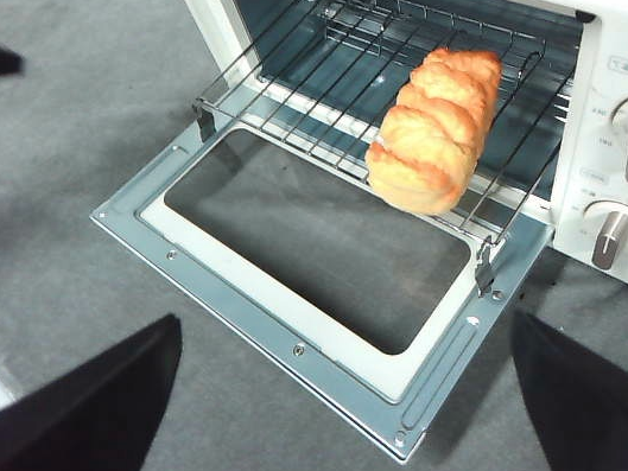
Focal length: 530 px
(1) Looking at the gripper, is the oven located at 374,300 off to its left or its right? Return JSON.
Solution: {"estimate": "right"}
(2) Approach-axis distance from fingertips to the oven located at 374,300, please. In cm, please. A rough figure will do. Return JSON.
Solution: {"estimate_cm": 22}
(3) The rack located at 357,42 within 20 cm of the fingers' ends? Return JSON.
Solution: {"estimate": false}
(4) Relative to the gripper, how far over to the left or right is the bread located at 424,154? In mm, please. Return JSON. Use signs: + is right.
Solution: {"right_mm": 42}
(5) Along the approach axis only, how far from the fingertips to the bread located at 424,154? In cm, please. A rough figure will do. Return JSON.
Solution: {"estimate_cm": 17}
